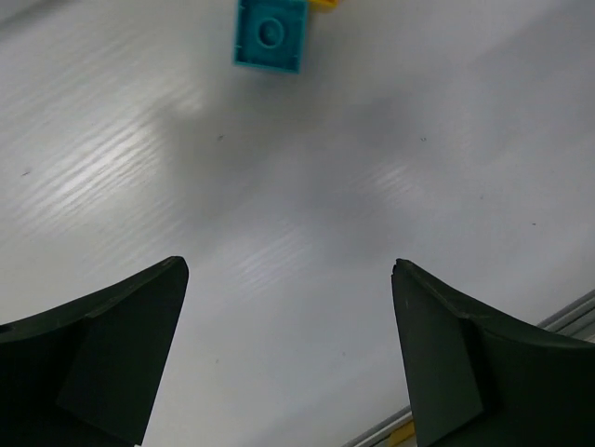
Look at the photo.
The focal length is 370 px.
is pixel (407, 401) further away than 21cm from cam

Yes.

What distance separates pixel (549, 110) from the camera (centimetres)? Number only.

23.5

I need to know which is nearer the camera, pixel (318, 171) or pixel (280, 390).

pixel (318, 171)

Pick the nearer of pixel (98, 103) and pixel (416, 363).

pixel (416, 363)

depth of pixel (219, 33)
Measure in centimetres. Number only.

18.5

